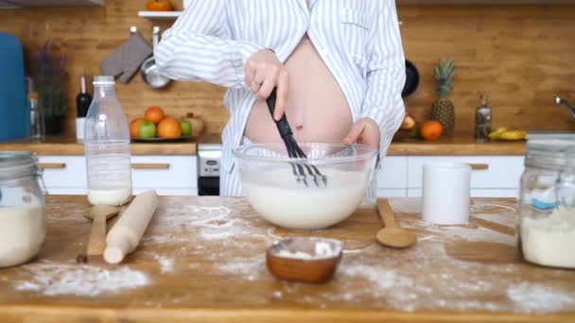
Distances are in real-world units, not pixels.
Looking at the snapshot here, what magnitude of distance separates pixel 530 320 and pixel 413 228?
33 centimetres

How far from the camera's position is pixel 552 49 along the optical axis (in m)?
2.60

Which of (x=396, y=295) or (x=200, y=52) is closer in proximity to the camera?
(x=396, y=295)

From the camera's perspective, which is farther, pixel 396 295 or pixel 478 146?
pixel 478 146

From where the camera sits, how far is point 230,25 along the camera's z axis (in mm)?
1269

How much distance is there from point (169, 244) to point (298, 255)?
0.75 ft

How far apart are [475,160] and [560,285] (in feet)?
5.27

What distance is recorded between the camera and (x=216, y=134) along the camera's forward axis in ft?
8.57

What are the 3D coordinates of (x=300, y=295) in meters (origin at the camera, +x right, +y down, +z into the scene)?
(0.01, 0.15, 0.56)

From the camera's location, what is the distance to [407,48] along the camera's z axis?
2596mm

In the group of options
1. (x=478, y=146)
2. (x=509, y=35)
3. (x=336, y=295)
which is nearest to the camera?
(x=336, y=295)

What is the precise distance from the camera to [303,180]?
2.54 ft

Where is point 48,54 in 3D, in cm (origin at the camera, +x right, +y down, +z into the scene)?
(-126, -57, 260)

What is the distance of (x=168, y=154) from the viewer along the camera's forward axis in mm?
2125

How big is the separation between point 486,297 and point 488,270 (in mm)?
90

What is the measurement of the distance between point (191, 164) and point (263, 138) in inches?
39.3

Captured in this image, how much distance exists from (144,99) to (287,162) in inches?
81.0

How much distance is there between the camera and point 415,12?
8.45ft

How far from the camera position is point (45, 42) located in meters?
2.63

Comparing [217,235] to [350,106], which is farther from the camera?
[350,106]

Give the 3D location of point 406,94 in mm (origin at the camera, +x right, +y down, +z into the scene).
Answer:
(624, -350, 2590)

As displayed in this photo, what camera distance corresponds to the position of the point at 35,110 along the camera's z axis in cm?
253

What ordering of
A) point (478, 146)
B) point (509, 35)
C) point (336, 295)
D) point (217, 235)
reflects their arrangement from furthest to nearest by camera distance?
point (509, 35) > point (478, 146) > point (217, 235) > point (336, 295)
